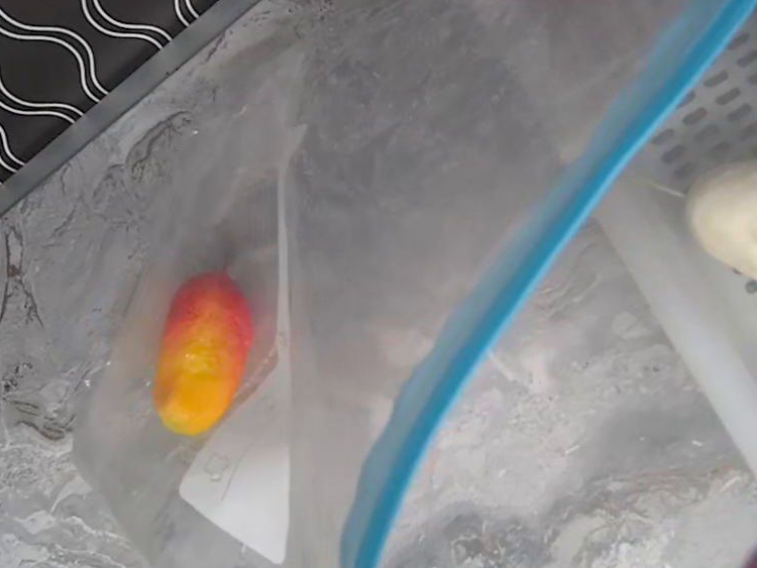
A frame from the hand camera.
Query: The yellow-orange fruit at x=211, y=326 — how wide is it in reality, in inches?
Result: 1.8 inches
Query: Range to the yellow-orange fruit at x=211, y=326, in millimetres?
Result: 349 millimetres
